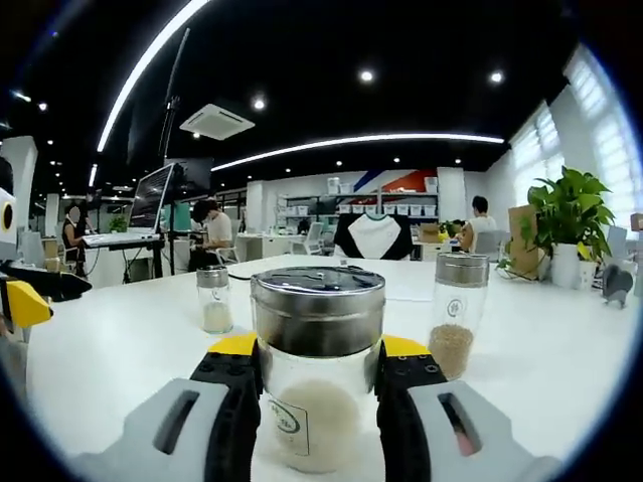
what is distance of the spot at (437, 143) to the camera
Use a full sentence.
The spot at (437, 143) is at a depth of 3.71 m.

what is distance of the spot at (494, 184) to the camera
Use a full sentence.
The spot at (494, 184) is at a depth of 3.43 m.

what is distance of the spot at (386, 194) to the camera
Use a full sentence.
The spot at (386, 194) is at a depth of 4.75 m.

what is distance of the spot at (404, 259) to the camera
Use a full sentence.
The spot at (404, 259) is at a depth of 1.13 m.

